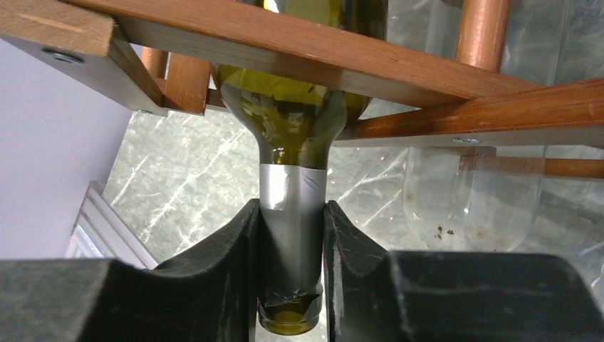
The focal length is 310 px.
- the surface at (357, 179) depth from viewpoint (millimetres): 268
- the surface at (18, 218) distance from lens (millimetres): 420
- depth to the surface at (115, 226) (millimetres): 435
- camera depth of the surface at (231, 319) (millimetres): 89
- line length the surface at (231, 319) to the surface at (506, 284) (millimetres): 78
